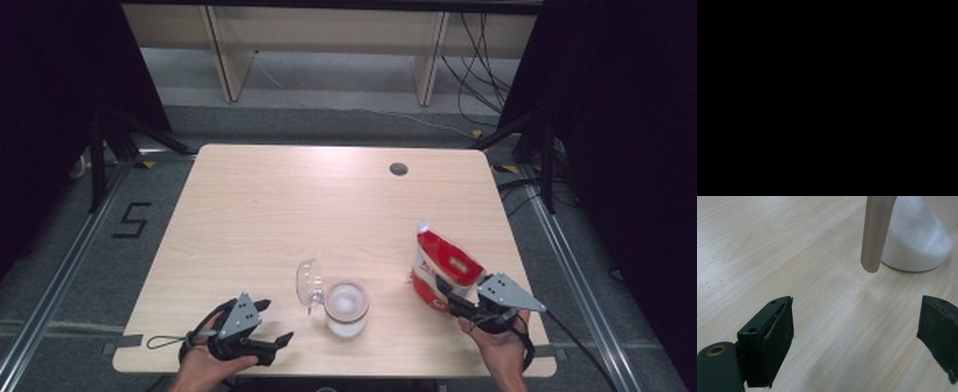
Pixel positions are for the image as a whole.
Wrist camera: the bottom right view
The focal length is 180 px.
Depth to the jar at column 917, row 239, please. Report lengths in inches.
5.7 in.

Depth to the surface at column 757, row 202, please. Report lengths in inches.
10.8 in.

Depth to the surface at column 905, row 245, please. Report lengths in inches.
5.9 in.

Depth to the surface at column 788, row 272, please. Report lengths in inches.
7.3 in.

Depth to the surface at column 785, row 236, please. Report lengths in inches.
8.6 in.

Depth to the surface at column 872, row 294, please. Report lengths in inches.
6.3 in.

